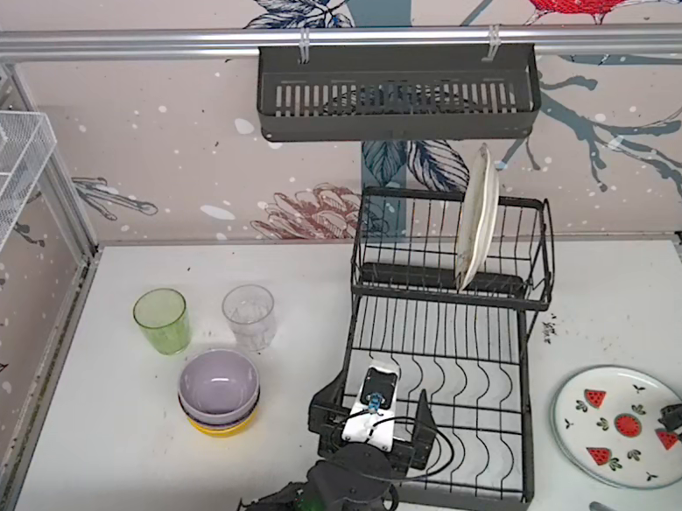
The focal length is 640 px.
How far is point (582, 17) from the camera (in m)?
0.95
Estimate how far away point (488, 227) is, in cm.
77.7
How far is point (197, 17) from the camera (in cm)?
93.5
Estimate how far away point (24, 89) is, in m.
1.01
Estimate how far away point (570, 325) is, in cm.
111.1
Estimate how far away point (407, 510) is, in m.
0.90
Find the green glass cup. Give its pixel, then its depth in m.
(161, 313), 1.027 m
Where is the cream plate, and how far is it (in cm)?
(478, 227), 76.6 cm
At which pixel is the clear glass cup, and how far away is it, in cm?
(249, 308), 108.5 cm
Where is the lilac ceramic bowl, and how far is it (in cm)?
(221, 388), 95.2 cm
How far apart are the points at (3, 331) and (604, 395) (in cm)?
95.7
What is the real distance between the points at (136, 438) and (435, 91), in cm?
74.5
